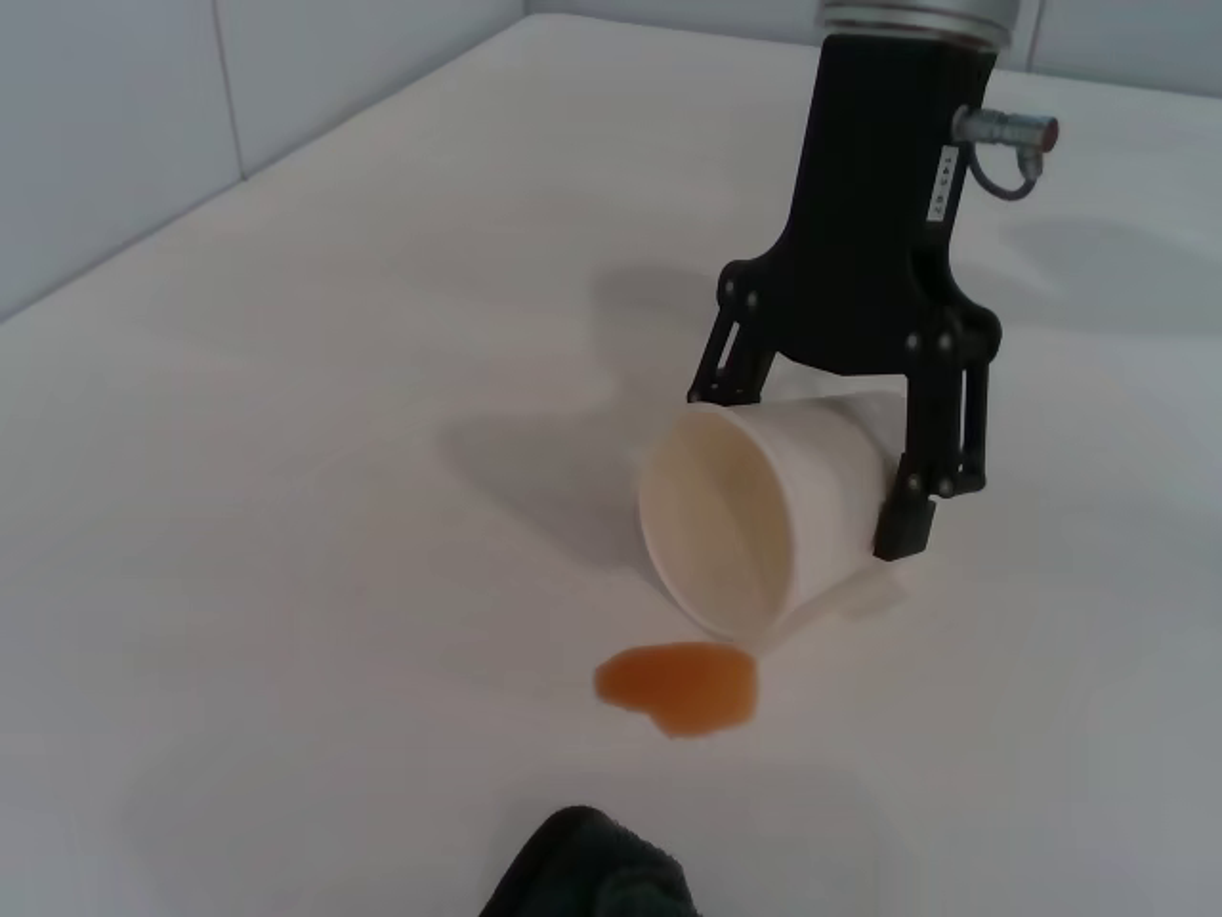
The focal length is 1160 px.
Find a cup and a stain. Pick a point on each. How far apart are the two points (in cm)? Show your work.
Cup: at (734, 528), depth ≈ 35.9 cm
Stain: at (678, 682), depth ≈ 34.8 cm
Gap in the image plane ≈ 4.9 cm
Depth gap = 35.9 − 34.8 = 1.1 cm
Total distance = √(gap in the image plane² + depth gap²) = √(4.9² + 1.1²) = 5.0 cm
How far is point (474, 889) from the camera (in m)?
0.290
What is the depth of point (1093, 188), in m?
0.662
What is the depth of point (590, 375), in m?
0.487
